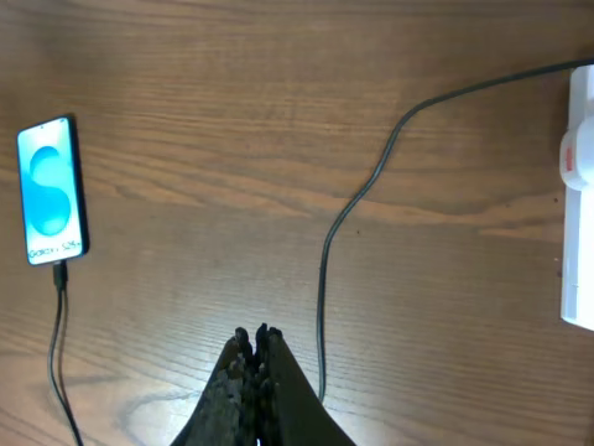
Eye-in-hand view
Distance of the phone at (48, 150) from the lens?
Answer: Around 446 mm.
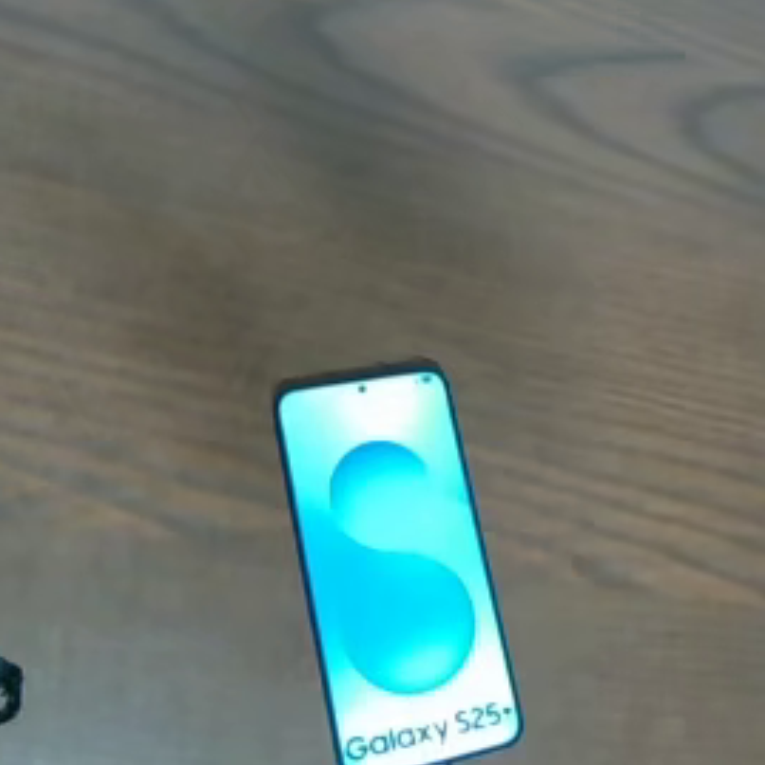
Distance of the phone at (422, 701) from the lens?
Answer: Around 364 mm.
